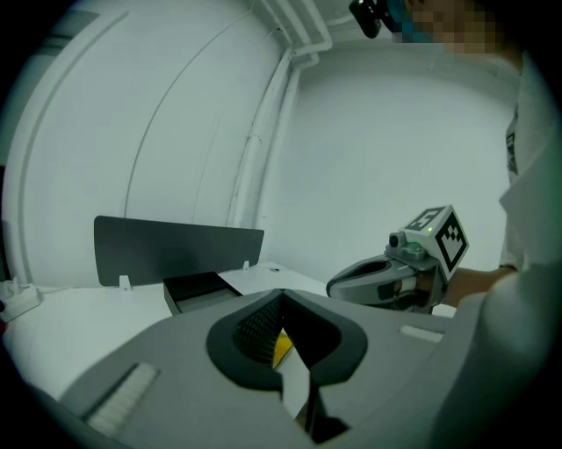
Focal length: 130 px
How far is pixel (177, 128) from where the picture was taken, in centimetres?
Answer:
Approximately 41.5 centimetres.
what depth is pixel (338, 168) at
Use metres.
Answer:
0.851 metres or so.
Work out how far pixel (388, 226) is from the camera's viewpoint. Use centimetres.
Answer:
The depth is 69.7 centimetres.
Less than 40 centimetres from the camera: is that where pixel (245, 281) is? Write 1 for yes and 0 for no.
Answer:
0
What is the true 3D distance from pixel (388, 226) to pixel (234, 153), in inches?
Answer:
Looks like 40.8 inches.
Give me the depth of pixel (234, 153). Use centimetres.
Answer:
The camera is 69.2 centimetres from pixel (234, 153).
